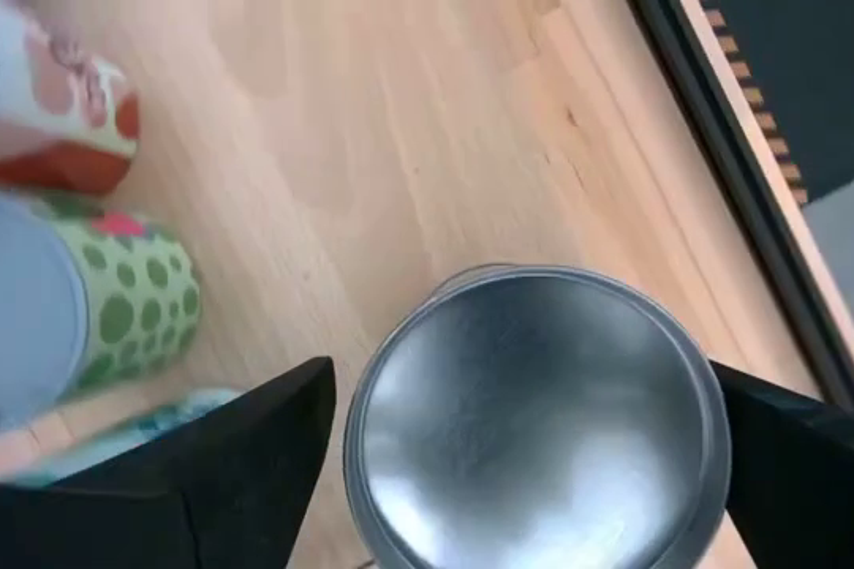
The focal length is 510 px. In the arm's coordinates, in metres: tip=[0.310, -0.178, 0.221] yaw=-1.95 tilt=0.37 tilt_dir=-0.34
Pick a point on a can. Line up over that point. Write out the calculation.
Can: at (535, 418)
Where the gripper would land: (517, 375)
Offset right in the image: about 0.001 m
Offset up in the image: about -0.004 m
Image right, in the arm's axes = (cos(yaw), sin(yaw)) = (cos(-1.95), sin(-1.95)) = (-0.370, -0.929)
Image up, in the arm's axes = (-sin(yaw), cos(yaw)) = (0.929, -0.370)
Move = offset right * image right + offset up * image up = 0.001 * (-0.370, -0.929) + (-0.004) * (0.929, -0.370) = (-0.004, 0.001) m
Target = tip + move = (0.310, -0.178) + (-0.004, 0.001) = (0.306, -0.177) m
Length of the move = sqrt((-0.004)^2 + 0.001^2) = 0.004 m
Lined up before the move (within 0.02 m)? 0.004 < 0.02, so yes
